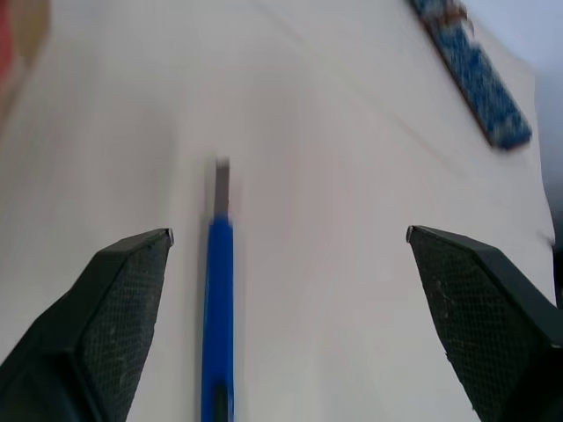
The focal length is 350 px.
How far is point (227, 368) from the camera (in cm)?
16.7
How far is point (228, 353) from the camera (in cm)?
17.0
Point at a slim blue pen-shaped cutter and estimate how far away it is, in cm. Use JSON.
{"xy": [217, 391], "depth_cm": 16.0}
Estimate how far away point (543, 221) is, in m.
0.434
